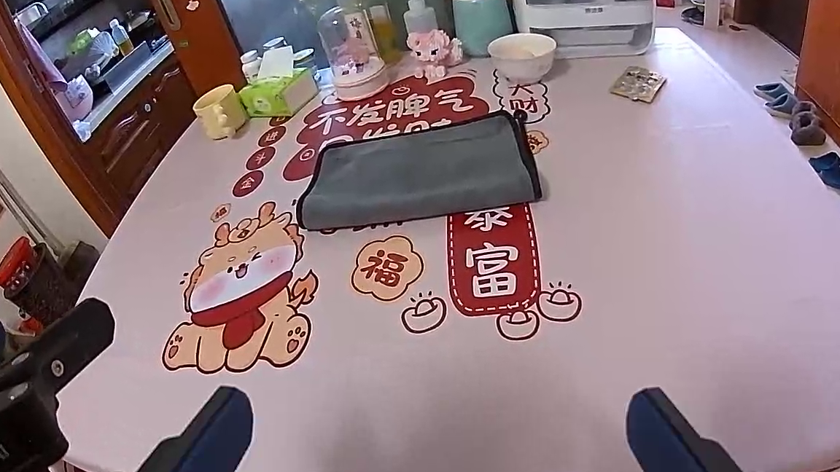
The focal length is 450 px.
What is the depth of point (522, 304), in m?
0.427
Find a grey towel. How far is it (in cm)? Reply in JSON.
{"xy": [472, 164], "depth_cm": 55.5}
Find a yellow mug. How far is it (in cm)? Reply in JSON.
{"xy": [220, 112], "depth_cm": 74.5}
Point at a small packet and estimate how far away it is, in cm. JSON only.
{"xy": [638, 82], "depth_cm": 64.8}
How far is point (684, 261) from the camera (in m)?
0.417
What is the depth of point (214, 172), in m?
0.728
